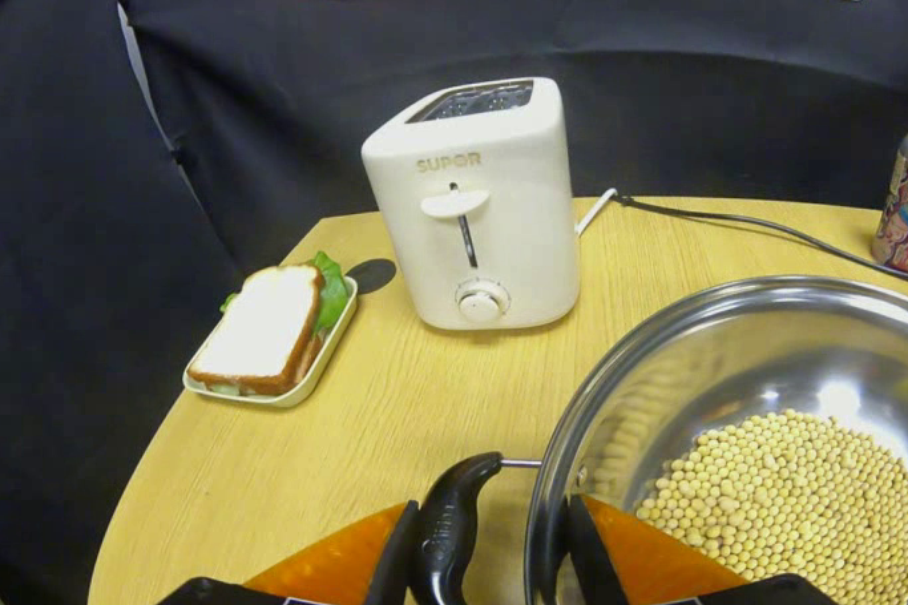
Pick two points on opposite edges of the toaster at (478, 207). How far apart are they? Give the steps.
Physical size ≈ 11.4 cm
Edge pixels: (384, 219), (572, 196)
Size in pixels = √((572 - 384)² + (219 - 196)²) = 189 px
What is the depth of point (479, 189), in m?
0.22
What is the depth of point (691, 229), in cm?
38.6
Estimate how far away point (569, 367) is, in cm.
27.5
